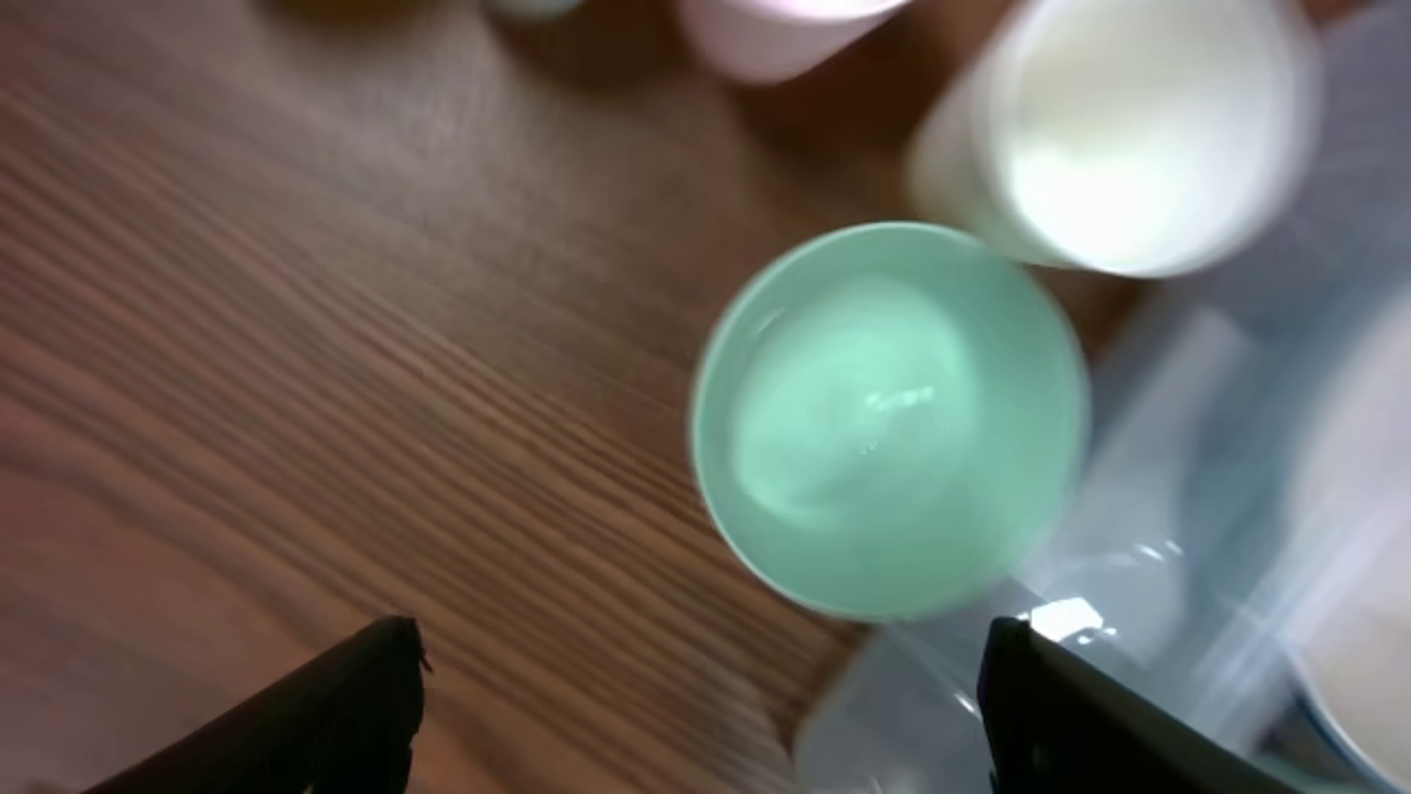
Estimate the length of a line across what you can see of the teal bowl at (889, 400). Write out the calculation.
True size ~ 12.2 cm
Edges: (745, 562), (1028, 278)
Size in pixels = sqrt((1028 - 745)**2 + (562 - 278)**2) = 401 px
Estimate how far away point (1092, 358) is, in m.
0.26
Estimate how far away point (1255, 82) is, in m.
0.17
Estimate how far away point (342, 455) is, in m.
0.24
